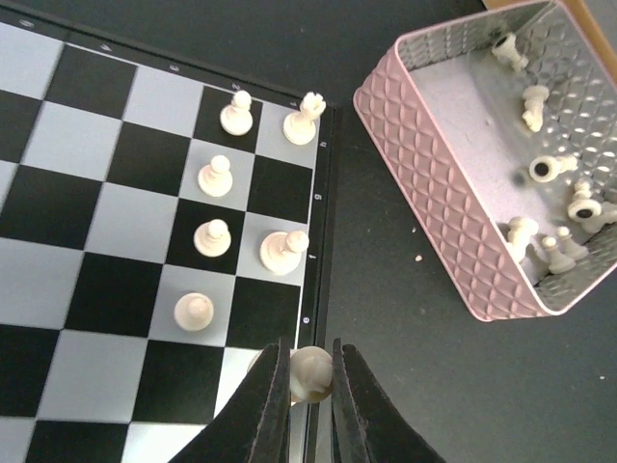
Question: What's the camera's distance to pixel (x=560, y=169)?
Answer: 26.8 centimetres

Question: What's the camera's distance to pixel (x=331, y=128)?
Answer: 21.4 centimetres

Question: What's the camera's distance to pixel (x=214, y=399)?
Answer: 15.6 centimetres

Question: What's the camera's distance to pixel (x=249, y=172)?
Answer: 18.8 centimetres

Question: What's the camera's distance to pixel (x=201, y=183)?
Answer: 17.4 centimetres

